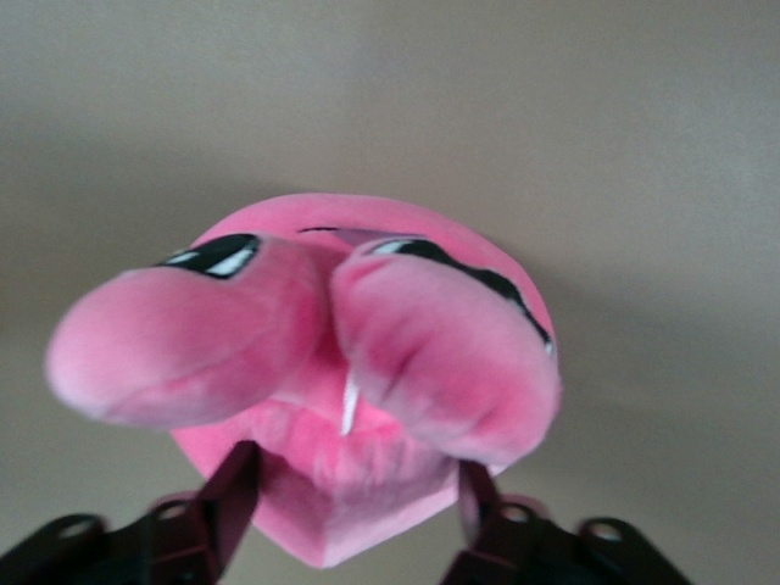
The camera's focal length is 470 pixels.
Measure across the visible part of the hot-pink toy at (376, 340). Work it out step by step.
Actual size ~ 18.3 cm
Edge pixels: (181, 447), (517, 264)
Size in the image = sqrt((517 - 181)**2 + (447 - 264)**2) = 383 px
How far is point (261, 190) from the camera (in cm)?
26.3
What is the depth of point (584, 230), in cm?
25.4
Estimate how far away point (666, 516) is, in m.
0.30
